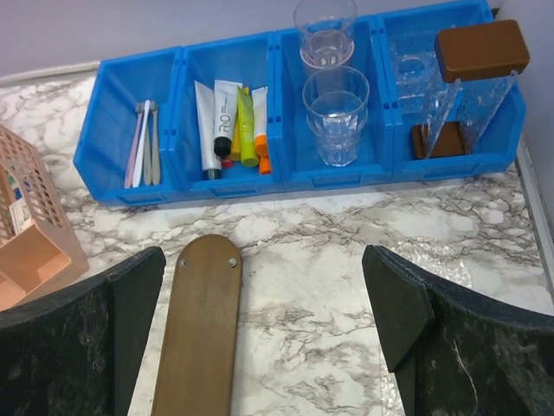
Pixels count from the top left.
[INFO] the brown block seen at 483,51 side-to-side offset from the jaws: 219 millimetres to the right
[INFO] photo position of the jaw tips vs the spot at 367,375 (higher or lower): higher
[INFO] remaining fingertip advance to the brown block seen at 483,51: 258 millimetres
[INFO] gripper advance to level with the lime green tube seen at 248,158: 317 millimetres
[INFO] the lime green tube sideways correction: 34 millimetres to the left
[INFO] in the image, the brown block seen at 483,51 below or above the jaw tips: above
